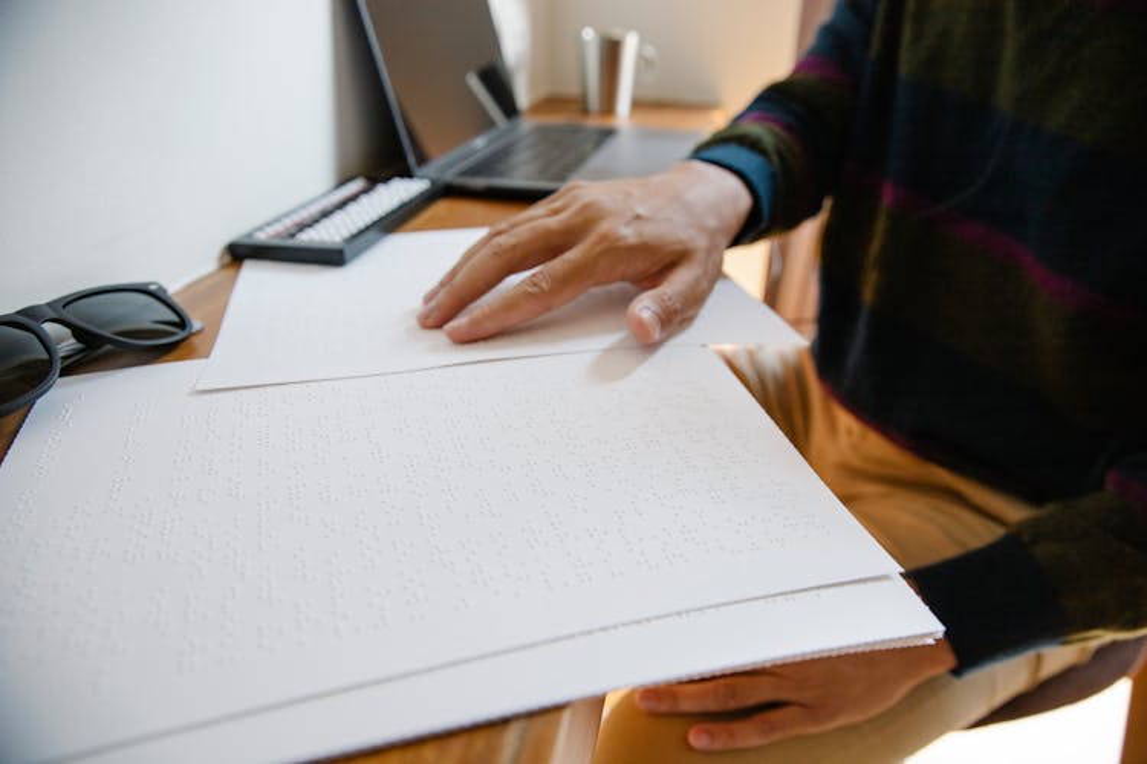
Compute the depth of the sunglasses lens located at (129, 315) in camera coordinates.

36.7 centimeters

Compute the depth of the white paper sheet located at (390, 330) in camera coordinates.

38.0 centimeters

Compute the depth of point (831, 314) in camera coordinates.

60.7 centimeters

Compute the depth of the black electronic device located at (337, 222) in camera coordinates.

48.5 centimeters

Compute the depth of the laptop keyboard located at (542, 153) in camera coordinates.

67.5 centimeters

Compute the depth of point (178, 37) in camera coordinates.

41.6 centimeters

